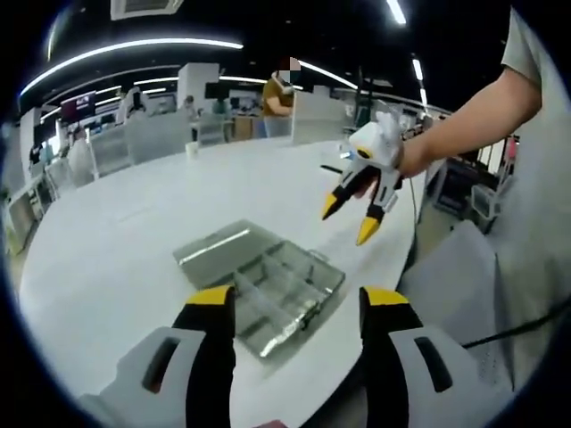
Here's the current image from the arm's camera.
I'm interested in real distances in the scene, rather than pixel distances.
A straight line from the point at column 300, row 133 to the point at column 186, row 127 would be 31 inches long.
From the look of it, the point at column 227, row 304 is 3 inches from the camera.
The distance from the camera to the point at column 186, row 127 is 40 inches.
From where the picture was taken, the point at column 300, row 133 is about 49 inches away.
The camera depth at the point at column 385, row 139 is 9 inches.
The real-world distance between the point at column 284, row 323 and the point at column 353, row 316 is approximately 4 inches.
